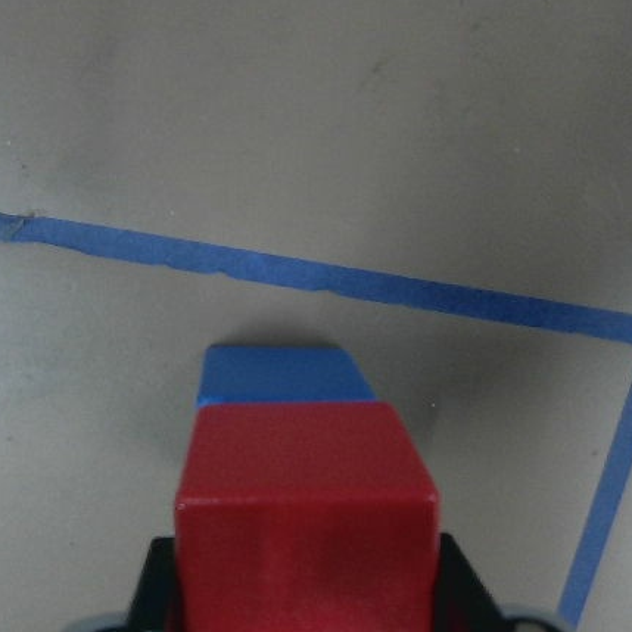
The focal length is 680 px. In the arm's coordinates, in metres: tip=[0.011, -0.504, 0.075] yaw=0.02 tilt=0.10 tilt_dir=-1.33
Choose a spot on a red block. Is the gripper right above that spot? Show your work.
Red block: pixel (307, 513)
Spot straight below the gripper: (301, 576)
Offset right in the image ~ -0.002 m
Offset up in the image ~ 0.031 m
Image right, in the arm's axes = (cos(yaw), sin(yaw)) = (cos(0.02), sin(0.02)) = (1.000, 0.020)
Image up, in the arm's axes = (-sin(yaw), cos(yaw)) = (-0.020, 1.000)
Move = offset right * image right + offset up * image up = -0.002 * (1.000, 0.020) + 0.031 * (-0.020, 1.000) = (-0.003, 0.031) m
New position = tip + move = (0.011, -0.504) + (-0.003, 0.031) = (0.008, -0.473) m
Length of the move = sqrt((-0.003)**2 + 0.031**2) = 0.031 m
Lined up (within 0.02 m)? 0.031 >= 0.02, so no
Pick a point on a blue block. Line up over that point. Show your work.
Blue block: pixel (240, 373)
Spot straight below the gripper: (301, 576)
Offset right in the image ~ -0.013 m
Offset up in the image ~ 0.036 m
Image right, in the arm's axes = (cos(yaw), sin(yaw)) = (cos(0.02), sin(0.02)) = (1.000, 0.020)
Image up, in the arm's axes = (-sin(yaw), cos(yaw)) = (-0.020, 1.000)
Move = offset right * image right + offset up * image up = -0.013 * (1.000, 0.020) + 0.036 * (-0.020, 1.000) = (-0.014, 0.036) m
New position = tip + move = (0.011, -0.504) + (-0.014, 0.036) = (-0.003, -0.468) m
Length of the move = sqrt((-0.014)**2 + 0.036**2) = 0.039 m
Lined up before moving (within 0.02 m)? 0.039 >= 0.02, so no
